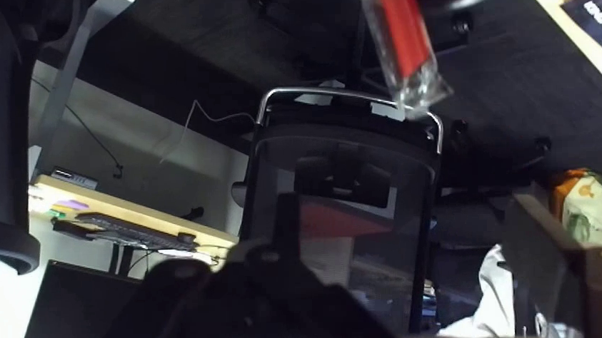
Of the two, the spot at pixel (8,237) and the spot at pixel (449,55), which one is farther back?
the spot at pixel (449,55)
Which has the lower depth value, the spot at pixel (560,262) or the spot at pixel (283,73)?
the spot at pixel (560,262)
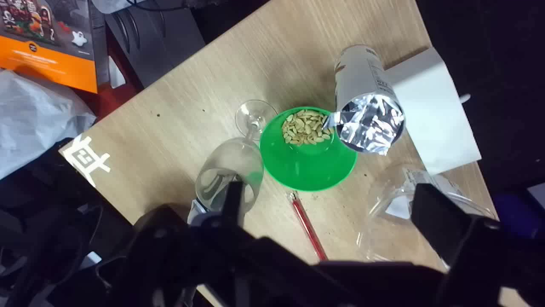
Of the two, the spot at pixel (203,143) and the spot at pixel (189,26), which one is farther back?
the spot at pixel (189,26)
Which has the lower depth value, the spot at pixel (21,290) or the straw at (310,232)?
the straw at (310,232)
